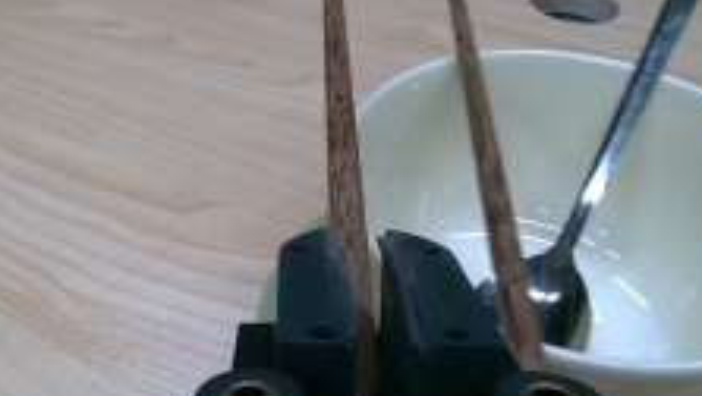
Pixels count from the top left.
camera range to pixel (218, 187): 10.8 in.
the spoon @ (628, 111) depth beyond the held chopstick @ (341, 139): 2.5 in.
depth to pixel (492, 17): 15.6 in.
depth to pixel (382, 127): 7.9 in.
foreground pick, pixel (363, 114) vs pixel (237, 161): Pixel (363, 114).
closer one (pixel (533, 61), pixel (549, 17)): Pixel (533, 61).
